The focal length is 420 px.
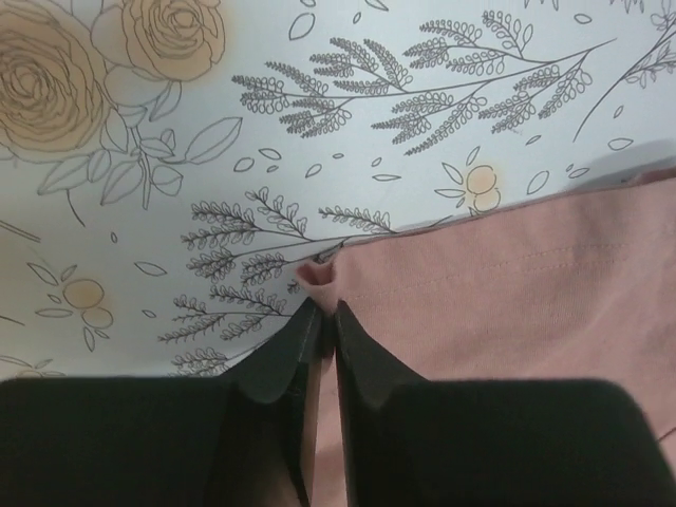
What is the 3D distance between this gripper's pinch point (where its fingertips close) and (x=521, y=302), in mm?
76

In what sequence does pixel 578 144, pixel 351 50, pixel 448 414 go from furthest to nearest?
pixel 578 144 → pixel 351 50 → pixel 448 414

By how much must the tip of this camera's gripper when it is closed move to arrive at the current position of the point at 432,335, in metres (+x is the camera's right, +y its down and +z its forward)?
(0.041, 0.012, 0.011)

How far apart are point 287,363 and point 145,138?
0.260 feet

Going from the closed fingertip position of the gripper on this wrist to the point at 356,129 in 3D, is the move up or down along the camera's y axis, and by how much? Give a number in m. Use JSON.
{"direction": "up", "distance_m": 0.057}

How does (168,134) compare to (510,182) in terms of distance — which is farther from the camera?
(510,182)

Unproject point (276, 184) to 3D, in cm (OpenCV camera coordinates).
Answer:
(-1.7, -2.3, 13.0)

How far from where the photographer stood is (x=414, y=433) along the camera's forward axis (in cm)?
3.6

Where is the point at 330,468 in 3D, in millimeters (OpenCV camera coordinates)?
(0, 91, 178)

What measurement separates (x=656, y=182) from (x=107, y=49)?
181 mm

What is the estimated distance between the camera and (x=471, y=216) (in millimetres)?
145

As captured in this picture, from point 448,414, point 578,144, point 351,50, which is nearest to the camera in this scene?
point 448,414

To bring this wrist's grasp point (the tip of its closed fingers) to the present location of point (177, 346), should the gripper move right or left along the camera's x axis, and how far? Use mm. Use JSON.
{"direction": "left", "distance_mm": 54}

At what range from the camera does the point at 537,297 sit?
159 millimetres

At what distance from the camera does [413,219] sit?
5.60 inches

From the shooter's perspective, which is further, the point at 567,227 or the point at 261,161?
the point at 567,227

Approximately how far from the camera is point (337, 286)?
14.5 cm

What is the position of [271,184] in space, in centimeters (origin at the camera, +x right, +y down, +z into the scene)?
(-1.8, -2.3, 13.0)

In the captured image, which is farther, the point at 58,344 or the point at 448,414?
the point at 58,344

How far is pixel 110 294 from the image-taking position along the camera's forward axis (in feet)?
0.453

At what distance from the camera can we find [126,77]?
0.367 ft

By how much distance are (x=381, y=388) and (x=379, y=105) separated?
8.7cm

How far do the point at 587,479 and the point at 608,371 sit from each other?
0.194 metres

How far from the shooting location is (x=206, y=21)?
0.358 ft

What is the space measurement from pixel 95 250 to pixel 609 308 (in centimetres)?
19.4

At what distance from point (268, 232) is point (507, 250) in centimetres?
8.6

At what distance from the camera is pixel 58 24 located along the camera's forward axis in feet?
0.344
